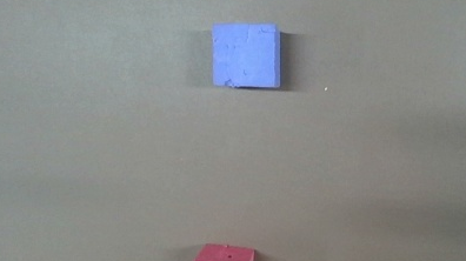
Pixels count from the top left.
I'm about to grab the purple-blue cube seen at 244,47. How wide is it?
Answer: About 2.5 in.
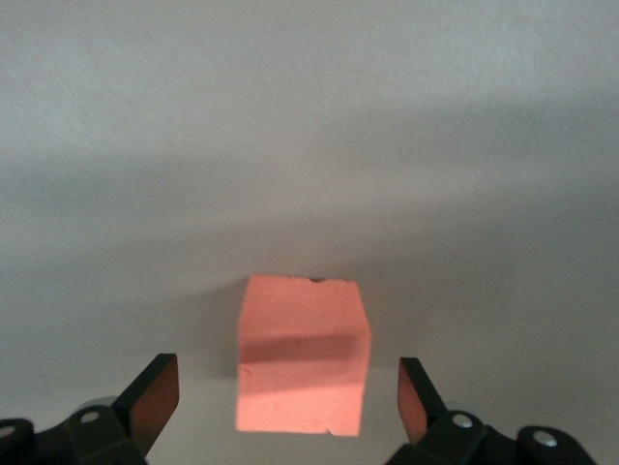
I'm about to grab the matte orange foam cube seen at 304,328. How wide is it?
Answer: About 2.3 in.
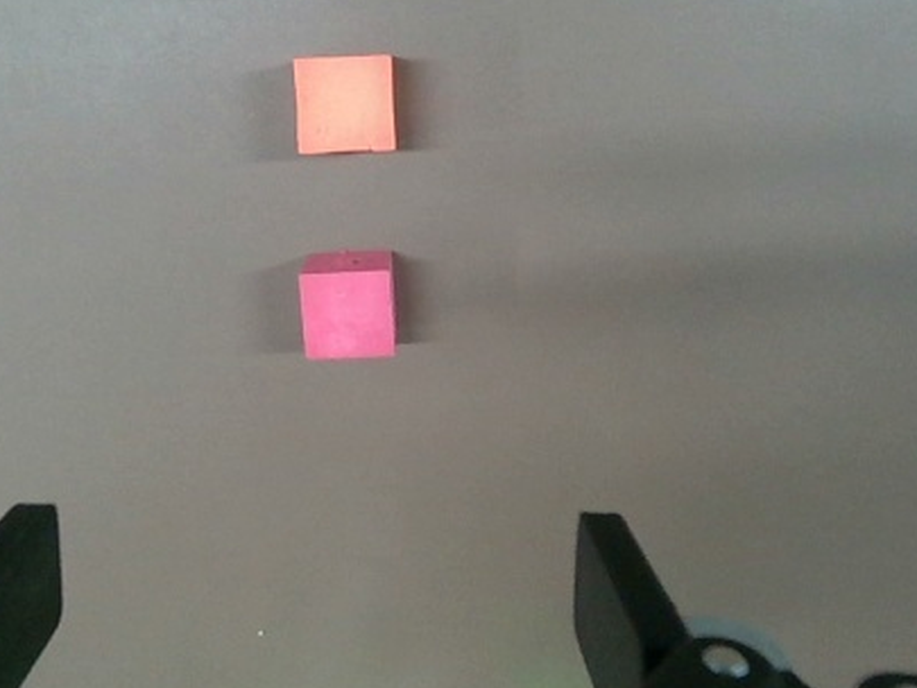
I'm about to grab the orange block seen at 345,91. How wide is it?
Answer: About 2.4 in.
